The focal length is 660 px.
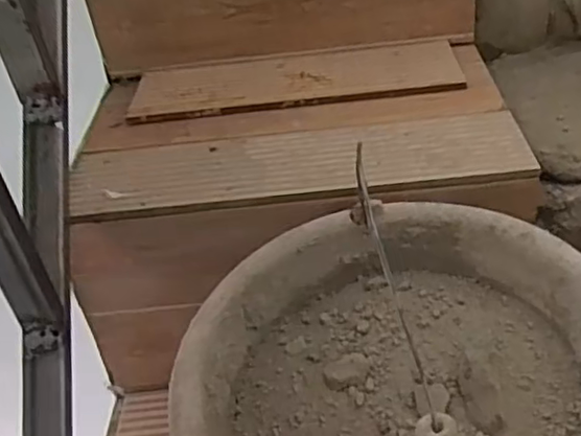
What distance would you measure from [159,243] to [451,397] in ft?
0.908

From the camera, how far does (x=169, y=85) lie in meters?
0.704

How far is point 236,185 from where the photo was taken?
552 mm

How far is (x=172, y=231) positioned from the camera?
55.6 cm

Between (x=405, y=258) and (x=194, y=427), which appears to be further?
(x=405, y=258)

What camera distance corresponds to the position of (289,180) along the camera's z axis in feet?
1.788

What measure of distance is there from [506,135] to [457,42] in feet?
0.648

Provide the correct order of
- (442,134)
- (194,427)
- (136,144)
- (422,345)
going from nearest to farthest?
1. (194,427)
2. (422,345)
3. (442,134)
4. (136,144)

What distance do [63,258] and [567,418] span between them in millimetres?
387

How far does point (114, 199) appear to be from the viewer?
1.818 feet

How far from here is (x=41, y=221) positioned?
53.3 cm

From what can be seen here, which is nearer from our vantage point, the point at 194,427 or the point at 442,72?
the point at 194,427

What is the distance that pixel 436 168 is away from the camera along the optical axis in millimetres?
524

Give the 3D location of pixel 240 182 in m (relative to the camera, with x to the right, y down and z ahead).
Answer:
(-0.041, -0.030, 0.552)

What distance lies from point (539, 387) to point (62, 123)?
420 mm

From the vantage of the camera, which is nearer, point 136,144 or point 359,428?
point 359,428

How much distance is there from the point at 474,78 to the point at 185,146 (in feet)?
0.946

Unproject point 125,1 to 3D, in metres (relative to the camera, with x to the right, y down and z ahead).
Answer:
(-0.168, -0.222, 0.689)

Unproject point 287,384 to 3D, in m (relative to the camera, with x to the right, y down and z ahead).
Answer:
(-0.002, 0.115, 0.454)

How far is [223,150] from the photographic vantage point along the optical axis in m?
0.603

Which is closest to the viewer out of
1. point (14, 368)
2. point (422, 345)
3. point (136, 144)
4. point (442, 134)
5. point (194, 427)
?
point (194, 427)

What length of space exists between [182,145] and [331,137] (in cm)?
13.8

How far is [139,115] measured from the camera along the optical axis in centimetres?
66.4
